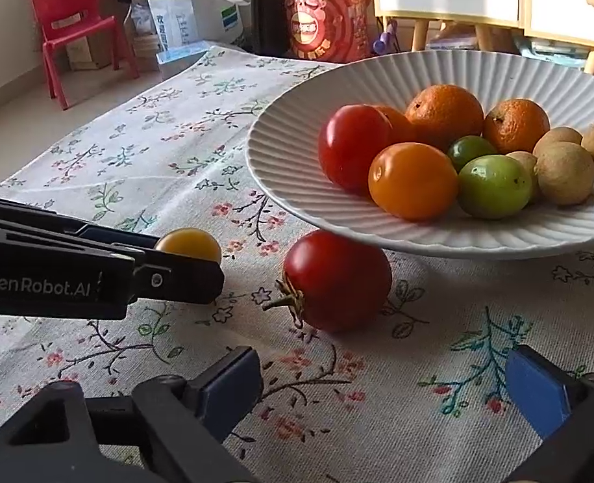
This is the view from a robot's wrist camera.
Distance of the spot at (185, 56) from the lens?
1.400 meters.
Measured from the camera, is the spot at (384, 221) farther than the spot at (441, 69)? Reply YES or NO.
NO.
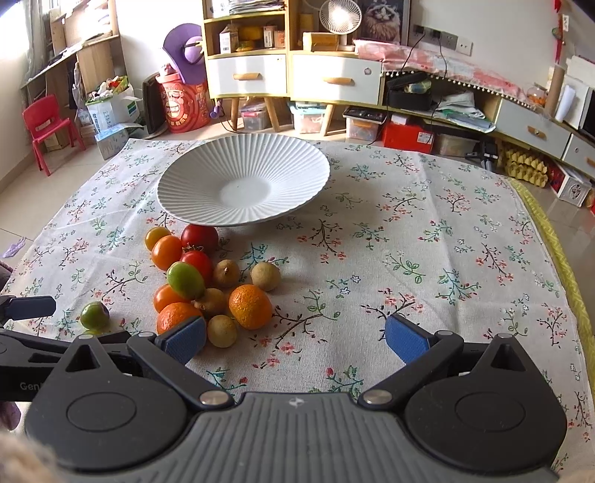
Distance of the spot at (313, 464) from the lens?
0.037 meters.
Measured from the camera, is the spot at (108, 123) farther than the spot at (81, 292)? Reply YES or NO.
YES.
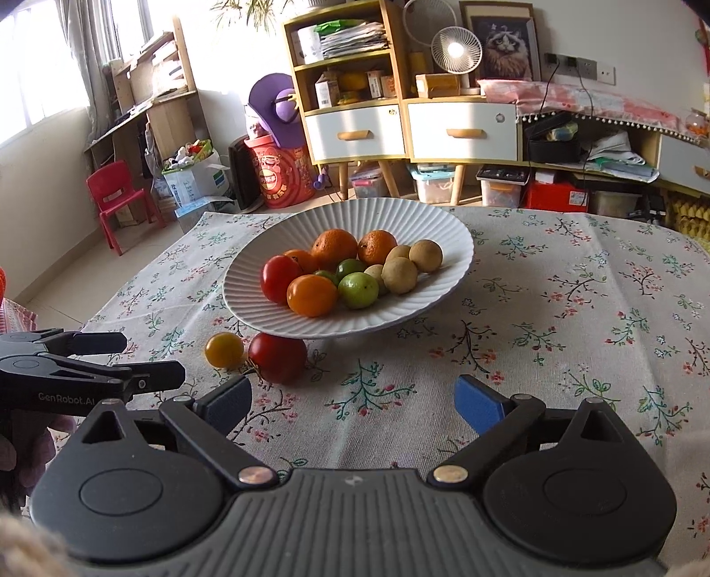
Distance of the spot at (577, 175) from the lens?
0.851 meters.
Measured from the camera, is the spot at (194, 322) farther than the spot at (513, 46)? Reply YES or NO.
NO.
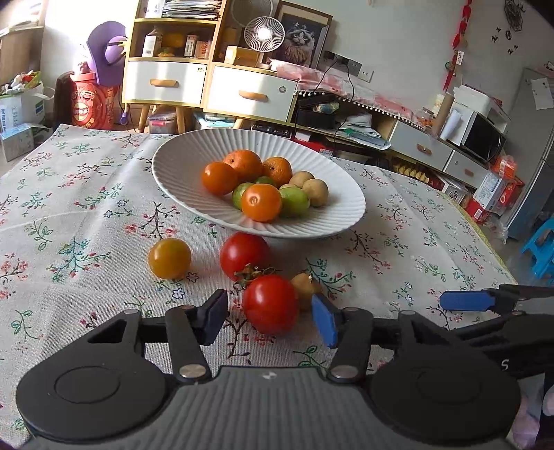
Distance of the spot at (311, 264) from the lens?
0.213 meters.
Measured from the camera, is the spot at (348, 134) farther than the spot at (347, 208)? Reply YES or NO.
YES.
